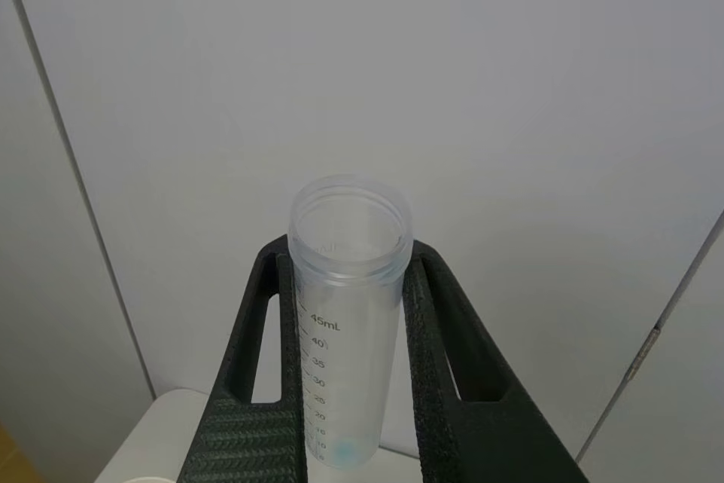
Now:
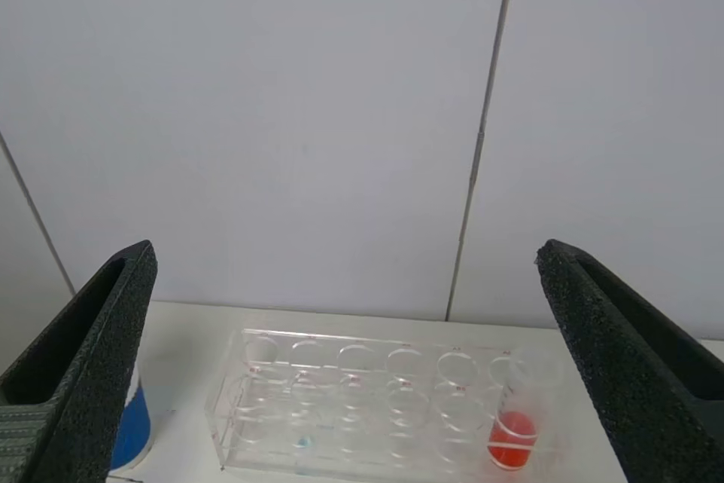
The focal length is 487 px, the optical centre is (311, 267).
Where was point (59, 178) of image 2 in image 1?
[156, 277]
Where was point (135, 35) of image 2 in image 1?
[263, 168]
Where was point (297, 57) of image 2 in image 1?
[446, 222]
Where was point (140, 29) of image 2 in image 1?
[269, 163]
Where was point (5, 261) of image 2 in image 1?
[91, 328]
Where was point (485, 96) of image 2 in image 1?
[681, 306]
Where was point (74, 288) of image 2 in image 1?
[152, 369]
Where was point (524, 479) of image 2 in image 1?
out of view
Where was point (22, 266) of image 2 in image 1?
[107, 337]
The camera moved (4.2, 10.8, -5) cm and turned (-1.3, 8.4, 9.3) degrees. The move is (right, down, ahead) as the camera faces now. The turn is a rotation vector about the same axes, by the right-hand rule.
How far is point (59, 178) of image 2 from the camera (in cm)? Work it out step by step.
Match in image 1: (156, 277)
Lens distortion: small
Without the rotation = (156, 277) rotated by (1.3, -8.4, -9.3) degrees = (76, 299)
Shift in y = 299 − 178 = 121 px
Pixels from centre = 299 − 267 = 32 px
Depth = (focal length × move down − pixels from centre × move ahead) ÷ shift = (487 × 10.8 − 32 × (-5)) ÷ 121 = (5259.6 − (-160)) ÷ 121 = 5419.6 ÷ 121 = 44.8 cm
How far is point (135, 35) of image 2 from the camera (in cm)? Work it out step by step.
Match in image 1: (263, 168)
Lens distortion: small
Without the rotation = (263, 168) rotated by (1.3, -8.4, -9.3) degrees = (172, 169)
Shift in y = 169 − 35 = 134 px
Pixels from centre = 169 − 267 = -98 px
Depth = (focal length × move down − pixels from centre × move ahead) ÷ shift = (487 × 10.8 − (-98) × (-5)) ÷ 134 = (5259.6 − 490) ÷ 134 = 4769.6 ÷ 134 = 35.6 cm
